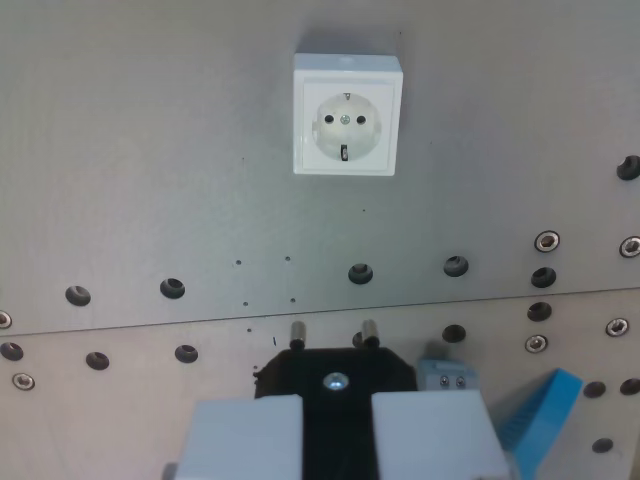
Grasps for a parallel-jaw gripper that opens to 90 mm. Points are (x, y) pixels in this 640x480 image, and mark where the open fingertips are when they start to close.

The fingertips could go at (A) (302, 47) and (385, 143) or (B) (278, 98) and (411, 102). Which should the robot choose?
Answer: B

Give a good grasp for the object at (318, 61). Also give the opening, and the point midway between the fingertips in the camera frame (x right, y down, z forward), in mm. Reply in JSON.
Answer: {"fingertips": [[276, 110], [411, 114]], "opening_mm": 82, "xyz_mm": [11, -82, 370]}

